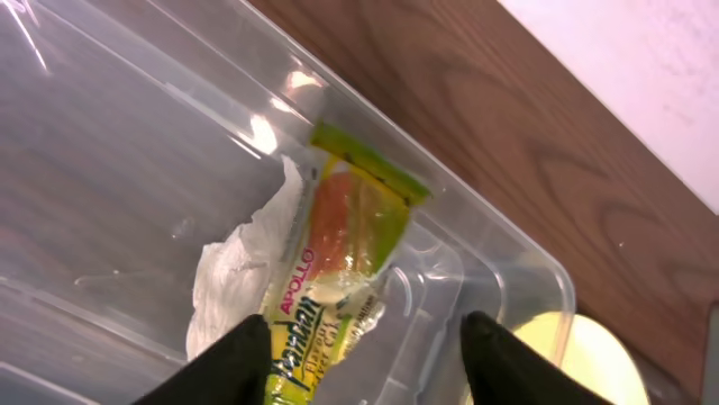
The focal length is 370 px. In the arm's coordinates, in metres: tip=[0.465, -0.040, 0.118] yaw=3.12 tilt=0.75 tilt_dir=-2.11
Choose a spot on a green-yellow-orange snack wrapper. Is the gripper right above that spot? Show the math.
Green-yellow-orange snack wrapper: at (322, 311)
Spot straight below the gripper: (287, 304)
Offset right in the picture ≈ 0.014 m
Offset up in the picture ≈ -0.003 m
Picture right, in the arm's axes = (cos(yaw), sin(yaw)) = (cos(3.12), sin(3.12)) = (-1.000, 0.022)
Picture up, in the arm's axes = (-sin(yaw), cos(yaw)) = (-0.022, -1.000)
Move = offset right · picture right + offset up · picture up = 0.014 · (-1.000, 0.022) + (-0.003) · (-0.022, -1.000) = (-0.014, 0.003) m
Goal = tip + move = (0.465, -0.040) + (-0.014, 0.003) = (0.451, -0.037) m
Length of the move = √((-0.014)² + 0.003²) = 0.014 m
Lined up (within 0.02 m)? 0.014 < 0.02, so yes
